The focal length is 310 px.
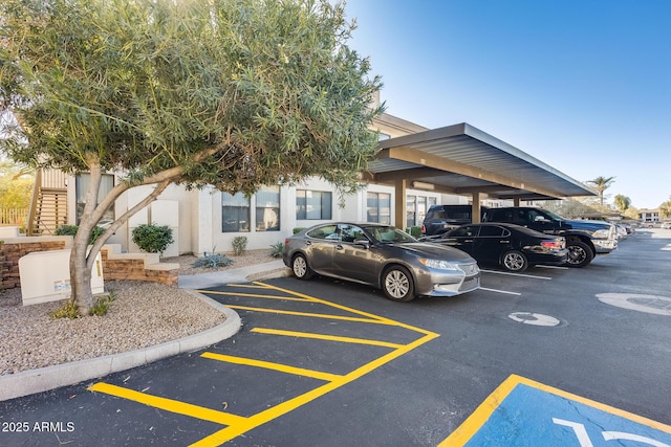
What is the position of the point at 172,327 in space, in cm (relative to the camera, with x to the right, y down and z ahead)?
(-224, 143, 427)

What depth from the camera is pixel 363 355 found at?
3762 millimetres

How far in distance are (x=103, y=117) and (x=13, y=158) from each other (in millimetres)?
2452

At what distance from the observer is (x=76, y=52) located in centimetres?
379

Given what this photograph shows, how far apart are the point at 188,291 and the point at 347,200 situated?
468 inches

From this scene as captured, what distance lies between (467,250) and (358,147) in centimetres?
768

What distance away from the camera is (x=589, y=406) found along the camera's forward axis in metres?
2.75

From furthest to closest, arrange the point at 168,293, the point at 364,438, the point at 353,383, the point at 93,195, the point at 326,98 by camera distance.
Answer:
1. the point at 168,293
2. the point at 93,195
3. the point at 326,98
4. the point at 353,383
5. the point at 364,438

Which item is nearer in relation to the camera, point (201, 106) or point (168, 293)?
point (201, 106)

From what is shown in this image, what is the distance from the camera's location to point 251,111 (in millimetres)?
3670

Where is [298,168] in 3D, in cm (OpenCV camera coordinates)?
(-60, -90, 504)

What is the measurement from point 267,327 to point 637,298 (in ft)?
25.0

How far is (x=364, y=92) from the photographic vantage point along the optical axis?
430 cm

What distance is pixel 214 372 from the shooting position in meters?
3.30

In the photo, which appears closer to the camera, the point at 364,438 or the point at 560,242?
the point at 364,438

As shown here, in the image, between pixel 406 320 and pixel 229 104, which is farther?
pixel 406 320

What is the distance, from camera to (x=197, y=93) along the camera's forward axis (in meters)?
3.30

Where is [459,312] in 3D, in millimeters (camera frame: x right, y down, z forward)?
(2220, 1592, 5547)

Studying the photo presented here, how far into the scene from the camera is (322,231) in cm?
797

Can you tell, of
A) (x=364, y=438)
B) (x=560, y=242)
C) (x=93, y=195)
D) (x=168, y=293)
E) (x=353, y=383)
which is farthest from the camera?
(x=560, y=242)

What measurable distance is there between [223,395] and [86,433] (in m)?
1.00

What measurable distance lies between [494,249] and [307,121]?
8.55m

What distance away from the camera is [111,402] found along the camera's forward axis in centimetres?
273
